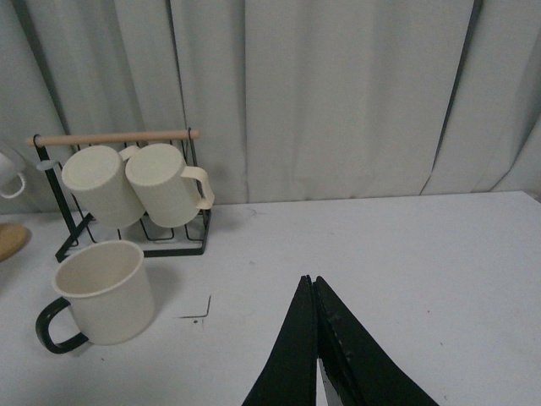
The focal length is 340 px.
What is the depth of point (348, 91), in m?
0.526
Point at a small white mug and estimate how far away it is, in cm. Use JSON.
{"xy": [93, 173], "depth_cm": 42.6}
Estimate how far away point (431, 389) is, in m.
0.337
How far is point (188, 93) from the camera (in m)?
0.506
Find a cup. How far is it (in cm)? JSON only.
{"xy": [102, 281], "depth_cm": 42.1}
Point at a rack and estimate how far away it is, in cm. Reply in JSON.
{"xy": [173, 244], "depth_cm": 54.1}
